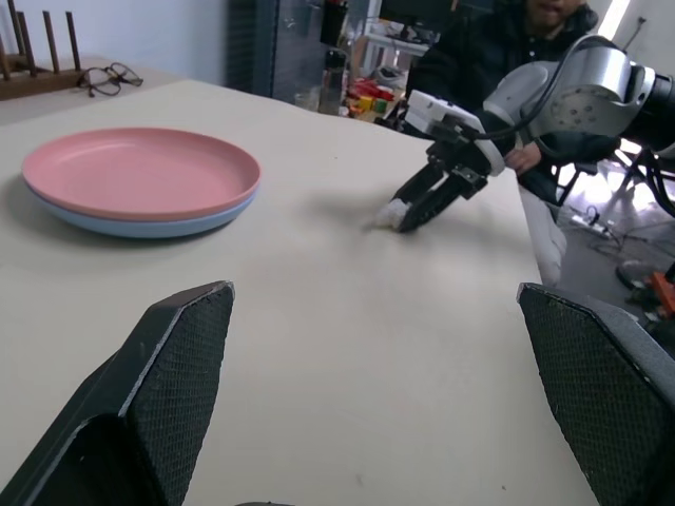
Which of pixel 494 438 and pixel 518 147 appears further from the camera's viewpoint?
pixel 518 147

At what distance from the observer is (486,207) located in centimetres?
49.0

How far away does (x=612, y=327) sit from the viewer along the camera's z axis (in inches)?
2.83

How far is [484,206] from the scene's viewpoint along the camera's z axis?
1.614 feet

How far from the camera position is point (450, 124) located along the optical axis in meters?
0.351

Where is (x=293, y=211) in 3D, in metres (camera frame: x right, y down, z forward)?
(-0.044, -0.041, 0.401)

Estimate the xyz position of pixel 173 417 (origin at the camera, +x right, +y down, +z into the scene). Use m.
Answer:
(-0.027, 0.027, 0.068)

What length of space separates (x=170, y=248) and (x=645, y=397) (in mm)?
313

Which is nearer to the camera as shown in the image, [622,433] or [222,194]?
[622,433]

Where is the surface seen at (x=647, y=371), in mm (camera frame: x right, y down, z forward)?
(47, 18, 62)

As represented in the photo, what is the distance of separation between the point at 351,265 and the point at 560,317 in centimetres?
26.1

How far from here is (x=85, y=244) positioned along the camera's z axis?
306mm

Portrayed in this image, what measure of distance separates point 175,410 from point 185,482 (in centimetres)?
1.3

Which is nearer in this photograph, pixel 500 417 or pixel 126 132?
pixel 500 417

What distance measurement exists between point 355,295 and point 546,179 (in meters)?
1.060

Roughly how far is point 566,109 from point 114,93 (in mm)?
607

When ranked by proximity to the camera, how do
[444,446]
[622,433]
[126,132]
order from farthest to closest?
[126,132] → [444,446] → [622,433]

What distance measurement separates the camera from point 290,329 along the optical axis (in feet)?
0.878

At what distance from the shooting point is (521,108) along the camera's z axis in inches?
14.55

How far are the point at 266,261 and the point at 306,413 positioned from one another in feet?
0.457

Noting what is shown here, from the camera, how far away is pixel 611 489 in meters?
0.068

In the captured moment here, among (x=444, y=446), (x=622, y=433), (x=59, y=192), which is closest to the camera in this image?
(x=622, y=433)

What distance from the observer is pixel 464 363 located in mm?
270
